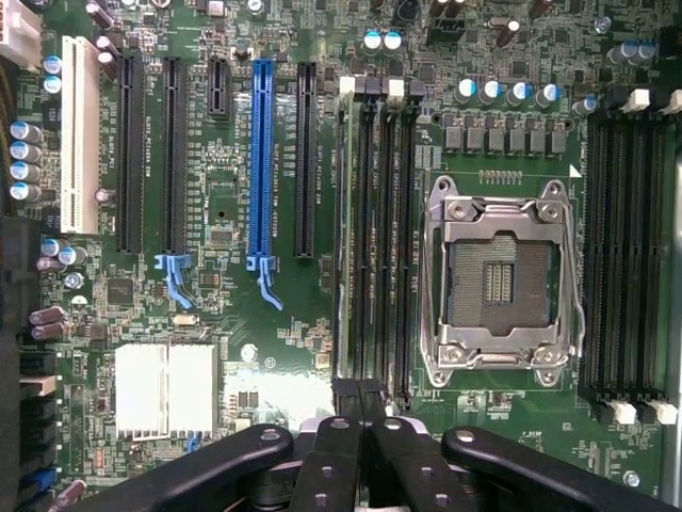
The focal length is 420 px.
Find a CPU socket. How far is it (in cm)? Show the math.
Location: (499, 278)
Endpoints: (501, 197), (501, 368)
Apparent span = 368 - 197 = 171 px
Actual span ≈ 8.4 cm
Distance = focal length × actual span / apparent span = 420 × 8.4 / 171 = 20.6 cm
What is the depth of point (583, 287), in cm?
21.1
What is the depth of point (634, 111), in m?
0.197
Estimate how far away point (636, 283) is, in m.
0.211
